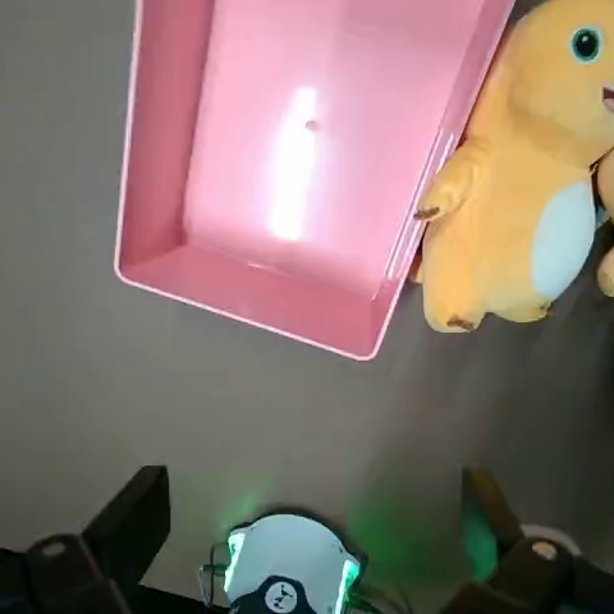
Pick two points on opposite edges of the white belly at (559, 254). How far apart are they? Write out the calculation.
Actual size ≈ 8.3 cm
Edges: (550, 298), (576, 184)
Size in pixels = √((576 − 550)² + (298 − 184)²) = 117 px
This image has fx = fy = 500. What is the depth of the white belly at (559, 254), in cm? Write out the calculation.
Distance from the camera = focal length × actual size ÷ size in pixels = 500 × 8.3 ÷ 117 = 35.5 cm
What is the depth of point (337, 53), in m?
0.420
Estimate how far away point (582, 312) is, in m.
0.493
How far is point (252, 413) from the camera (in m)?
0.600
